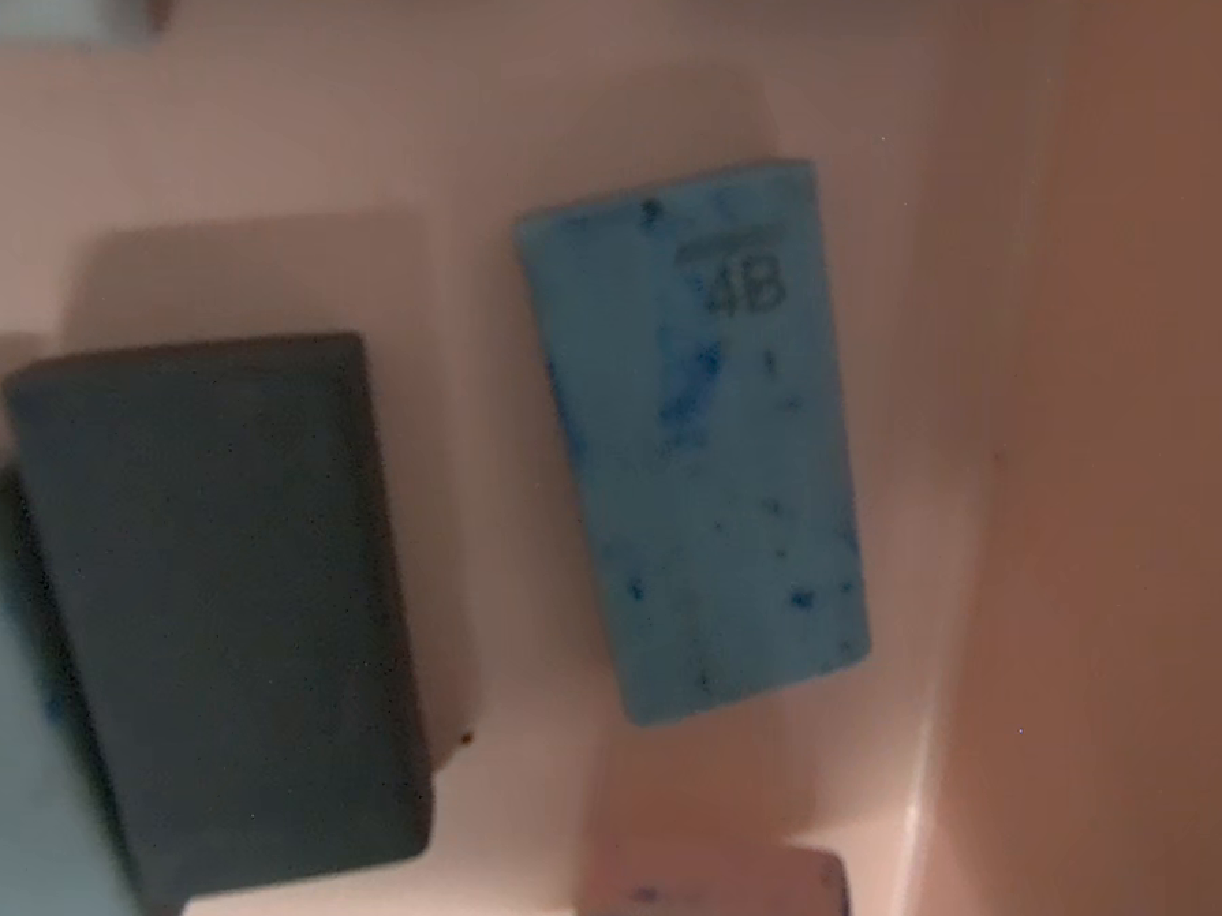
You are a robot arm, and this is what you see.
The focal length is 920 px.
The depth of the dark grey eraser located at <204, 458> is 2.9 in.
